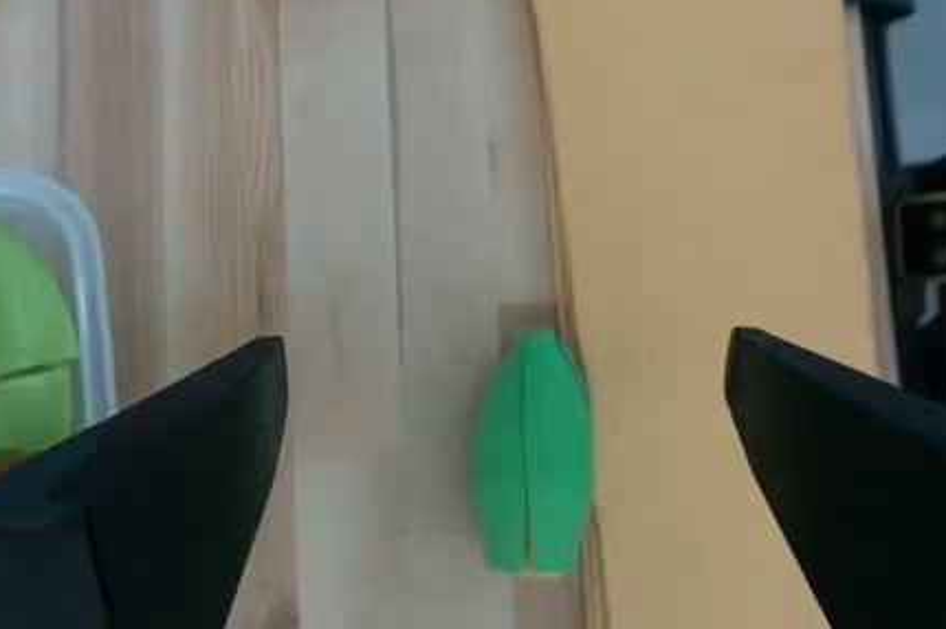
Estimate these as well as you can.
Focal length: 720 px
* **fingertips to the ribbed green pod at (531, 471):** right: 0.023 metres, down: 0.109 metres, forward: 0.115 metres
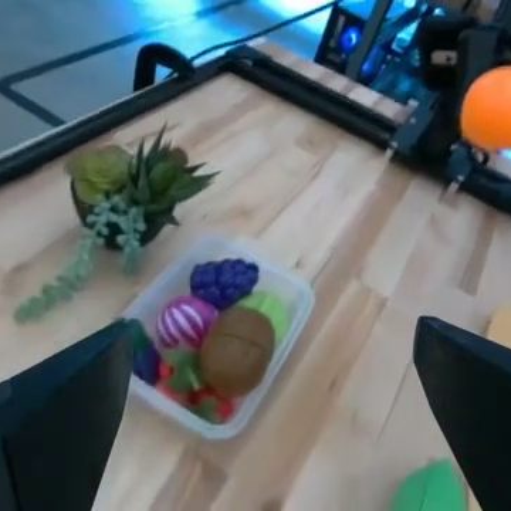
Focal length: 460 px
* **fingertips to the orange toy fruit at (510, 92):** right: 0.163 metres, up: 0.056 metres, forward: 0.205 metres
